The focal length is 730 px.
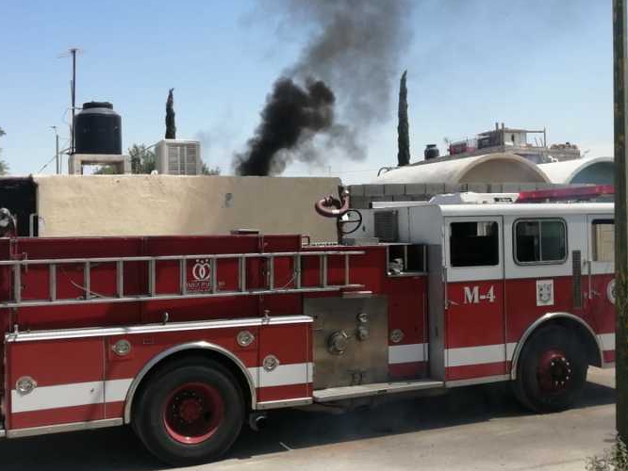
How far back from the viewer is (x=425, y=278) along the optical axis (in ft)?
27.4

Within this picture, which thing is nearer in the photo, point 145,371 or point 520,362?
point 145,371

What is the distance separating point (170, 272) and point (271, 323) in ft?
3.67

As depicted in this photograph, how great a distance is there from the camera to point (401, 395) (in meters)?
8.11

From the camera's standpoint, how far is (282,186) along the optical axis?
1383 centimetres

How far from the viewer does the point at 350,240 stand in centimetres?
899

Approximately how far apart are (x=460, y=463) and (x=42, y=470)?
3978 mm

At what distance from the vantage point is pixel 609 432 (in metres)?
8.02

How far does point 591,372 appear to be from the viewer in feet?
36.7

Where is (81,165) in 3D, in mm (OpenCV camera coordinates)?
(-4944, -1493, 15434)

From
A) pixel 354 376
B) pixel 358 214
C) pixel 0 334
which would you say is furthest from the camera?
pixel 358 214

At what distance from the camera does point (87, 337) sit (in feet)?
21.5

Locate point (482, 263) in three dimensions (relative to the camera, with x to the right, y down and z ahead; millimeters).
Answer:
(1911, 315, 8390)

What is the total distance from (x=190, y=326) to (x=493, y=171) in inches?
456

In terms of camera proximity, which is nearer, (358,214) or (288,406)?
(288,406)

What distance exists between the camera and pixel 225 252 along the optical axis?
7260 mm

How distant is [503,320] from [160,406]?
3.98 m

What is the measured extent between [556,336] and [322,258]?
126 inches

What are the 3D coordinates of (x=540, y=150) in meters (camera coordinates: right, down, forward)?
(16.03, -6.04, 52.20)

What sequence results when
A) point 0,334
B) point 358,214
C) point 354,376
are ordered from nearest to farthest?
point 0,334, point 354,376, point 358,214

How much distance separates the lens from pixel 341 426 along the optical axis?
8424 mm

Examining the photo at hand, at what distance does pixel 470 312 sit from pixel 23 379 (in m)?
4.70

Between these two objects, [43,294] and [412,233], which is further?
[412,233]
